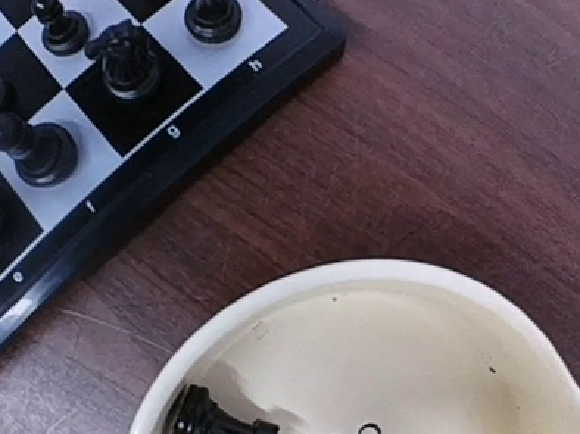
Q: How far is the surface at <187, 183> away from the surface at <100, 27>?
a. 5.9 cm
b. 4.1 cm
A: a.
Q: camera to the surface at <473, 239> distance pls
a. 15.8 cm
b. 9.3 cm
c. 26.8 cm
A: a.
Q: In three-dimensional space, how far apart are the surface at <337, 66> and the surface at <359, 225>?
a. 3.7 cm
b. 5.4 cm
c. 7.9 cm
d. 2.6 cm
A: b.
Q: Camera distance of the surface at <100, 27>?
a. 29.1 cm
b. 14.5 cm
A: b.
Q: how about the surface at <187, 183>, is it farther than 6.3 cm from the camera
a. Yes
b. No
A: a.
